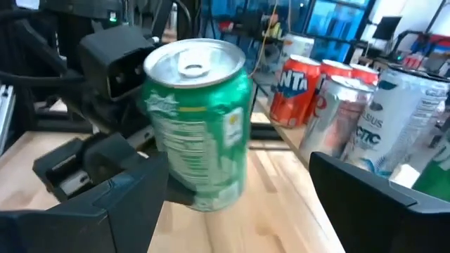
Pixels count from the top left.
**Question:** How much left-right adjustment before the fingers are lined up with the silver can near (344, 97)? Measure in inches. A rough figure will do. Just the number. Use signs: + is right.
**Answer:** 5

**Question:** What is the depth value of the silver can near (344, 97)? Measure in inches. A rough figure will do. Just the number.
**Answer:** 11

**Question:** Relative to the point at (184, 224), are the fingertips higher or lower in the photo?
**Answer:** higher

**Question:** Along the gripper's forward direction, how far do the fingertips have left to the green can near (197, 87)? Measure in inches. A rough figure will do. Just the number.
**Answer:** 1

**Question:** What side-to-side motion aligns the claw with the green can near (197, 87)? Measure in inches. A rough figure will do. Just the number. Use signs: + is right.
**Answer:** -1

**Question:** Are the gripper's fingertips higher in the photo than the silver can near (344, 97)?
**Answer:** no

